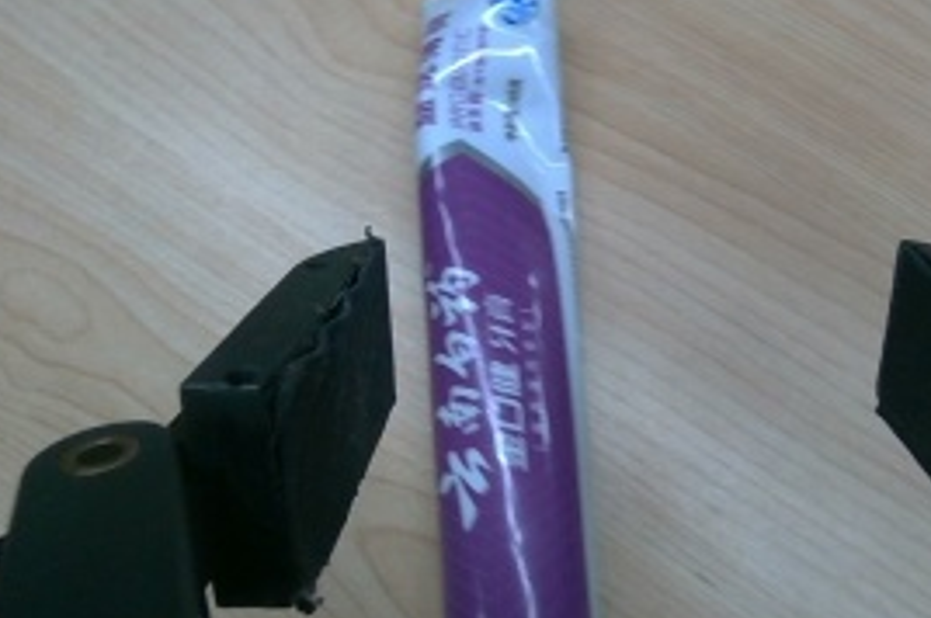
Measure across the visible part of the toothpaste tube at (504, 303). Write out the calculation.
Physical size ≈ 3.3 cm
Endpoints: (429, 308), (575, 299)
Apparent size = √((575 - 429)² + (308 - 299)²) = 146 px
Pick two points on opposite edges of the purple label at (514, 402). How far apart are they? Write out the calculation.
Physical size ≈ 2.8 cm
Endpoints: (435, 407), (571, 399)
Apparent size = √((571 - 435)² + (407 - 399)²) = 136 px
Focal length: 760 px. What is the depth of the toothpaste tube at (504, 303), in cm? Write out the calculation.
Distance from the camera = focal length × physical size / apparent size = 760 × 3.3 / 146 = 17.2 cm
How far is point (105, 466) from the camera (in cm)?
6.3
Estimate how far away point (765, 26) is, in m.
0.23
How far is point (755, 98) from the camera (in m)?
0.22
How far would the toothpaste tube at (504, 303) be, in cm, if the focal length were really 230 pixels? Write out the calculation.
Distance from the camera = focal length × physical size / apparent size = 230 × 3.3 / 146 = 5.2 cm
